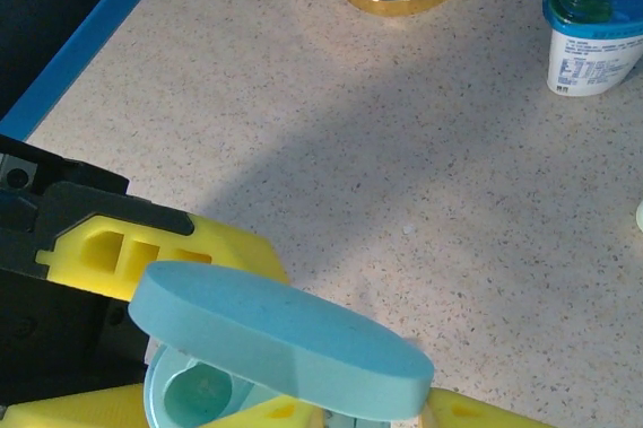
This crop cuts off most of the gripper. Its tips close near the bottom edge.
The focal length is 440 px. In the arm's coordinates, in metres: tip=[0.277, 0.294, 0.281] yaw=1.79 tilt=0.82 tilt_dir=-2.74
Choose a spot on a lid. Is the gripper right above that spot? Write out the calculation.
Lid: at (618, 5)
Spot straight below the gripper: (369, 411)
Gap right in the picture ≈ 0.145 m
Gap up in the picture ≈ 0.256 m
Picture right, in the arm's axes = (cos(yaw), sin(yaw)) = (cos(1.79), sin(1.79)) = (-0.217, 0.976)
Picture up, in the arm's axes = (-sin(yaw), cos(yaw)) = (-0.976, -0.217)
Move = gap right × picture right + gap up × picture up = 0.145 × (-0.217, 0.976) + 0.256 × (-0.976, -0.217) = (-0.281, 0.086) m
Target = tip + move = (0.277, 0.294) + (-0.281, 0.086) = (-0.004, 0.380) m
Length of the move = √((-0.281)² + 0.086²) = 0.294 m
Lined up (within 0.02 m)? 0.294 ≥ 0.02, so no
